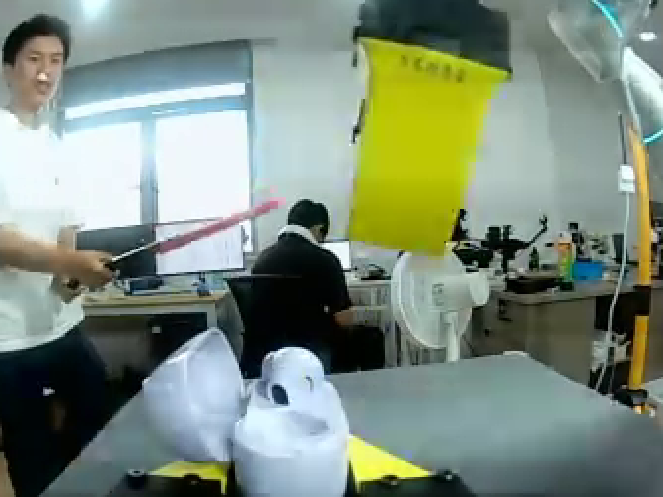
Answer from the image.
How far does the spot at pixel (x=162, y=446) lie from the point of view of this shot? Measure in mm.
409 mm.
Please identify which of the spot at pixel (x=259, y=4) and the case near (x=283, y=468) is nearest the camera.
The case near (x=283, y=468).
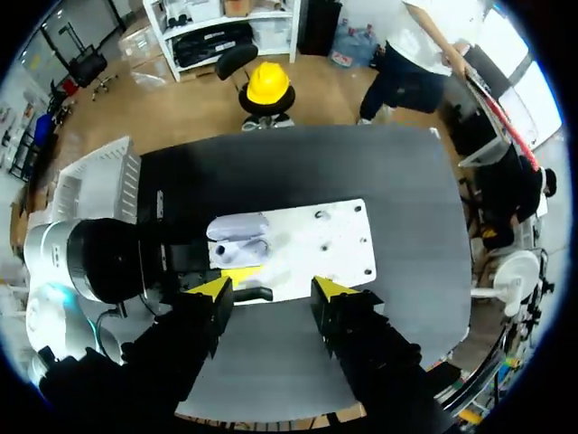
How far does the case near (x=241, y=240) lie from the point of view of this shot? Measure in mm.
147 mm.
